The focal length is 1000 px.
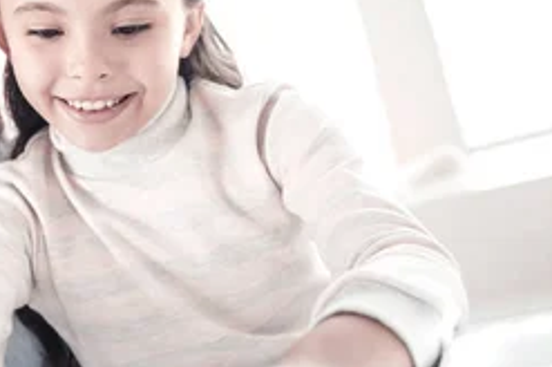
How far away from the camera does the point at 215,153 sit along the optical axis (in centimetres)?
50

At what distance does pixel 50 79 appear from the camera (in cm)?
42

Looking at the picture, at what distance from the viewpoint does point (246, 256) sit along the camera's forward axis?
0.49 metres

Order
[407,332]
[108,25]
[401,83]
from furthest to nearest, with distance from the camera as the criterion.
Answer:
1. [401,83]
2. [108,25]
3. [407,332]

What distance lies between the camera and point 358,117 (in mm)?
554

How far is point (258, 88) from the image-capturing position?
20.0 inches

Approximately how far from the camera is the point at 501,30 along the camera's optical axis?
50 cm

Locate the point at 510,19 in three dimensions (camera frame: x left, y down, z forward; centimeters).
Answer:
(-11, -8, 50)

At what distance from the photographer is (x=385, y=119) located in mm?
516

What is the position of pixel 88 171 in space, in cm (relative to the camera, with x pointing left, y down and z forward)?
(9, -1, 49)

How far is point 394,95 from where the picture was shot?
51cm

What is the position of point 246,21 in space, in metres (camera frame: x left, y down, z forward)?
(0.02, -0.09, 0.57)

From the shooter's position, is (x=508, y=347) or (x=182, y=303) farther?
(x=182, y=303)

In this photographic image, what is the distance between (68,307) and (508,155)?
0.25 meters

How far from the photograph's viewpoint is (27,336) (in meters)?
0.52

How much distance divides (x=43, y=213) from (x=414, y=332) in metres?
0.22

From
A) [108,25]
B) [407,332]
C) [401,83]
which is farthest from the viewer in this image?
[401,83]

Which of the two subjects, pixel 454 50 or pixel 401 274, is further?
pixel 454 50

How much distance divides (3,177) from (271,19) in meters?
0.17

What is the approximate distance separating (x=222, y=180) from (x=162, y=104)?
5 cm

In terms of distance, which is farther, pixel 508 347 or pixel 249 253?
pixel 249 253

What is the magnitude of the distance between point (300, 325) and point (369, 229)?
10 cm

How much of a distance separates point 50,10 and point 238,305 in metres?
0.17
